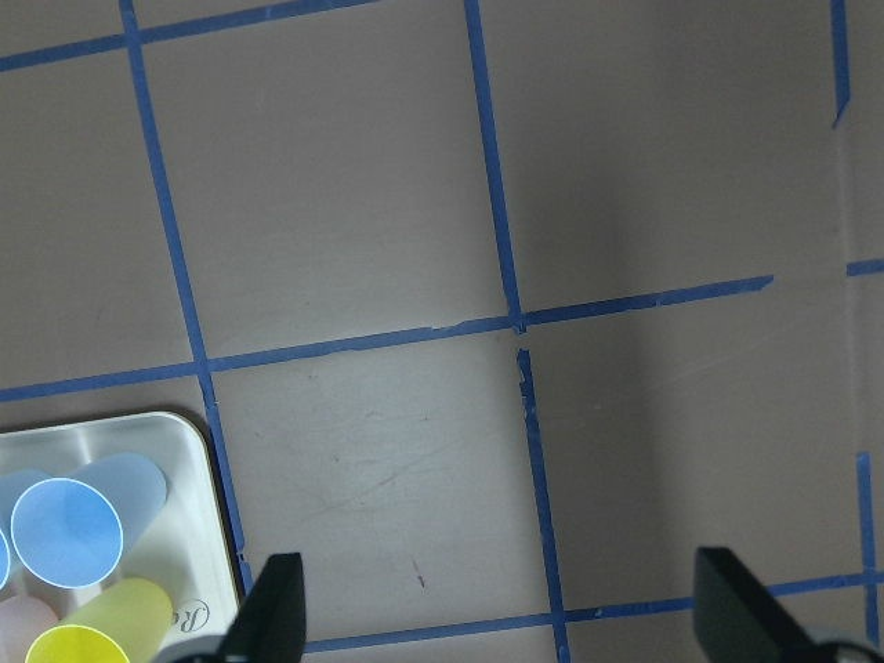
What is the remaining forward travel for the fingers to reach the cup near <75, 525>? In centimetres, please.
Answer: 29.7 centimetres.
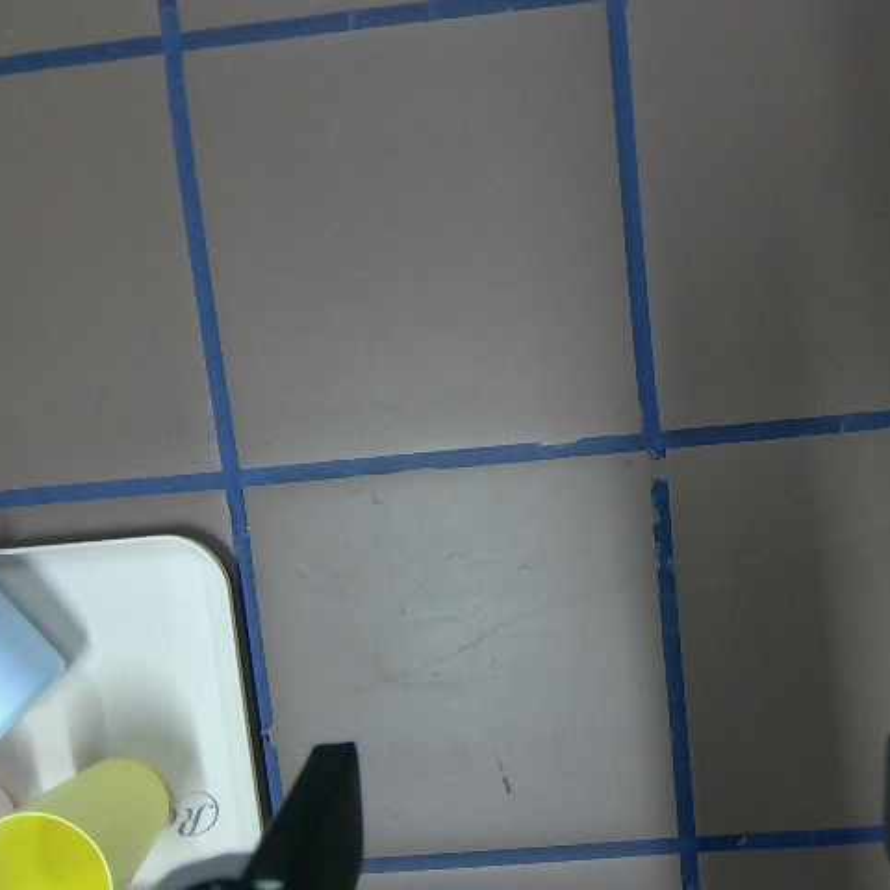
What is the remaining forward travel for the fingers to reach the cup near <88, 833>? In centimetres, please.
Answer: 25.5 centimetres.
